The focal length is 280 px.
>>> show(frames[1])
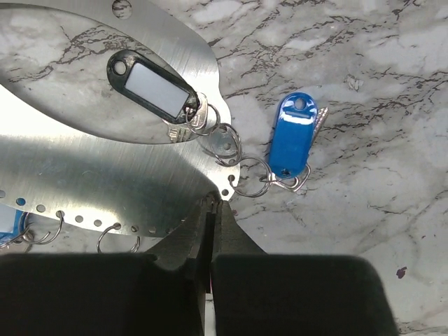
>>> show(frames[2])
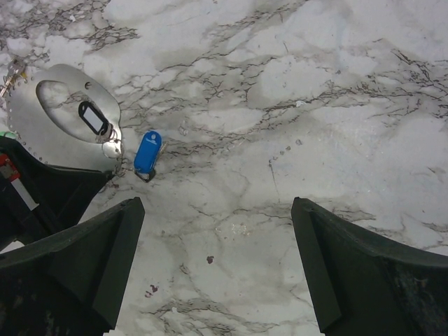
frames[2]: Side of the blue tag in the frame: left.
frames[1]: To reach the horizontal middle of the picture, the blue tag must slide left.
